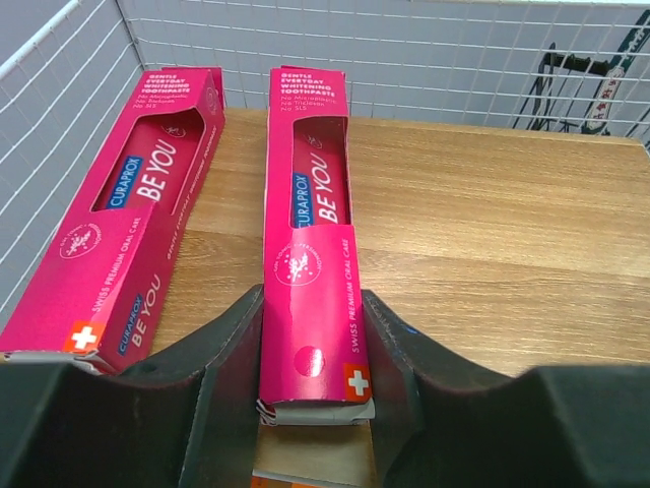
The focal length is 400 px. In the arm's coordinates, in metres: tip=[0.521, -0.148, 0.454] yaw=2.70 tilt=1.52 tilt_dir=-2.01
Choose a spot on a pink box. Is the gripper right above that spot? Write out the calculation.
Pink box: pixel (88, 309)
Spot straight below the gripper: (313, 295)
Gap right in the image ~ -0.070 m
Gap up in the image ~ -0.016 m
Image right, in the arm's axes = (cos(yaw), sin(yaw)) = (cos(2.70), sin(2.70)) = (-0.904, 0.427)
Image up, in the arm's axes = (-sin(yaw), cos(yaw)) = (-0.427, -0.904)
Move = gap right * image right + gap up * image up = -0.070 * (-0.904, 0.427) + (-0.016) * (-0.427, -0.904) = (0.070, -0.015) m
Goal = tip + move = (0.521, -0.148) + (0.070, -0.015) = (0.591, -0.163) m
Length of the move = sqrt(0.070**2 + (-0.015)**2) = 0.072 m
Lined up (within 0.02 m)? 0.072 >= 0.02, so no
